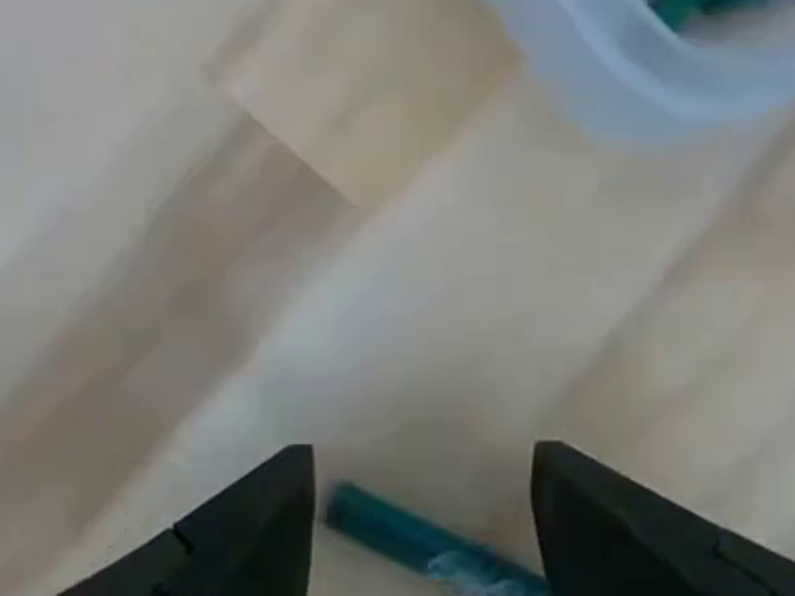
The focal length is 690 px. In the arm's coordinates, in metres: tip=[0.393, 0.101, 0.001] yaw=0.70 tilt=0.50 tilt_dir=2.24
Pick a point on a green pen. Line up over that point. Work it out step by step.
Green pen: at (441, 561)
Where the gripper would land: (424, 477)
Offset right in the picture ≈ 0.003 m
Offset up in the picture ≈ -0.014 m
Picture right, in the arm's axes = (cos(yaw), sin(yaw)) = (cos(0.70), sin(0.70)) = (0.765, 0.644)
Picture up, in the arm's axes = (-sin(yaw), cos(yaw)) = (-0.644, 0.765)
Move = offset right × picture right + offset up × picture up = 0.003 × (0.765, 0.644) + (-0.014) × (-0.644, 0.765) = (0.011, -0.009) m
Goal = tip + move = (0.393, 0.101) + (0.011, -0.009) = (0.404, 0.092) m
Distance to move = √(0.011² + (-0.009)²) = 0.014 m
Lined up to begin with (within 0.02 m)? 0.014 < 0.02, so yes
